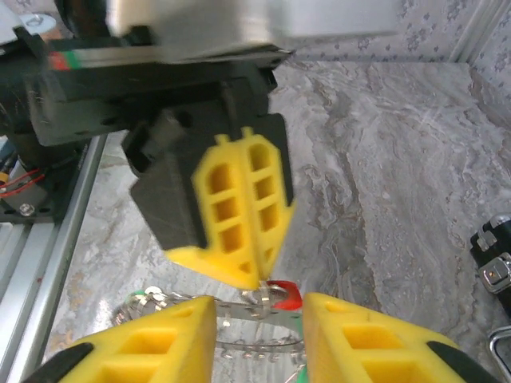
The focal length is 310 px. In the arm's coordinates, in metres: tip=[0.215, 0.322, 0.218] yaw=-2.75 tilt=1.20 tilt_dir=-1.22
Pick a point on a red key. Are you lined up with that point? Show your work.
Red key: pixel (283, 295)
Where the gripper would land if lowered straight down: below the picture
Offset right in the picture: about 0.015 m
Offset up in the picture: about 0.022 m
Picture right, in the arm's axes = (cos(yaw), sin(yaw)) = (cos(-2.75), sin(-2.75)) = (-0.924, -0.382)
Picture up, in the arm's axes = (-sin(yaw), cos(yaw)) = (0.382, -0.924)
Move = offset right * picture right + offset up * picture up = 0.015 * (-0.924, -0.382) + 0.022 * (0.382, -0.924) = (-0.005, -0.026) m
New position = tip + move = (0.215, 0.322) + (-0.005, -0.026) = (0.210, 0.296) m
Length of the move = sqrt((-0.005)^2 + (-0.026)^2) = 0.026 m
Lined up (within 0.02 m)? 0.026 >= 0.02, so no
